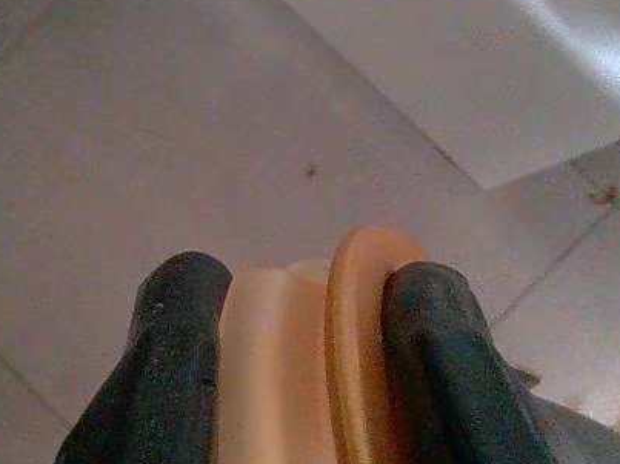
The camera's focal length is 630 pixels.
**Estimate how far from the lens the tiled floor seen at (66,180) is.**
68.5 cm

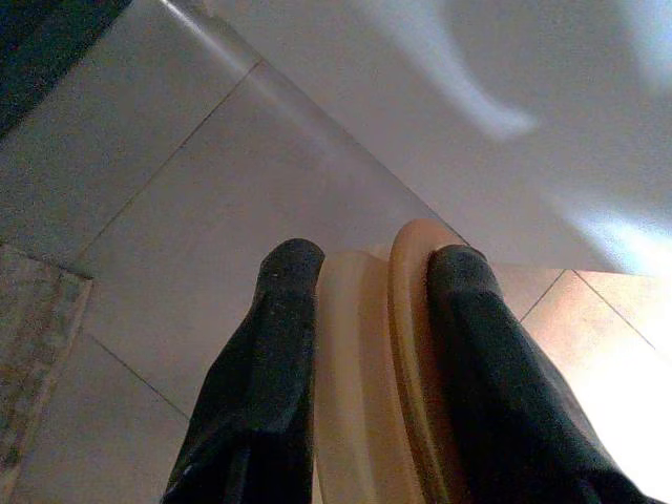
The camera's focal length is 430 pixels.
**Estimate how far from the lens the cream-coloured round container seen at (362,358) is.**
7.4 cm

